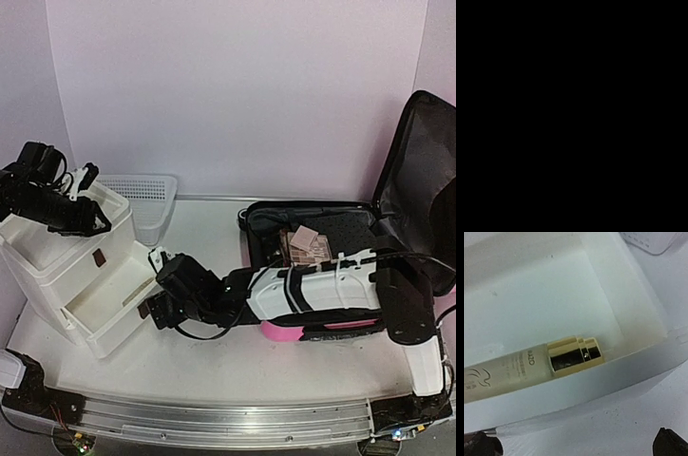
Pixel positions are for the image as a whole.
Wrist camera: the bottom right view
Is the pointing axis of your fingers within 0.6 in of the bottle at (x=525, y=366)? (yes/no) No
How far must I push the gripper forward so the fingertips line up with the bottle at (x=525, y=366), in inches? The bottle at (x=525, y=366) is 1.9 in ahead.
